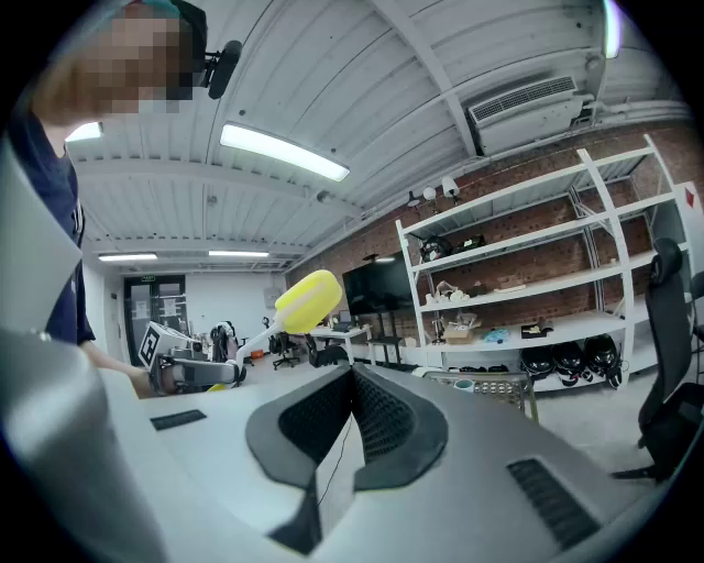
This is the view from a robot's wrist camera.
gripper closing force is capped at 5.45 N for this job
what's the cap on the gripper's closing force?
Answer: the closing force is capped at 5.45 N.
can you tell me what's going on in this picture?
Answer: a fisheye view past dark gripper jaws shows a workshop-like room with white metal shelves, a brick wall, ceiling lights, and a person on the left next to a device with a yellow paddle-shaped piece.
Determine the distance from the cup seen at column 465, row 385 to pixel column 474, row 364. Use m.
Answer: Looks like 1.51 meters.
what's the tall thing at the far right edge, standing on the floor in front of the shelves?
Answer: a black office chair
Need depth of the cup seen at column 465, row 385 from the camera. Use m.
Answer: 0.56 meters or so.
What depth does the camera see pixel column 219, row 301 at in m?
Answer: It's 3.74 meters away.
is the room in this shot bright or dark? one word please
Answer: bright
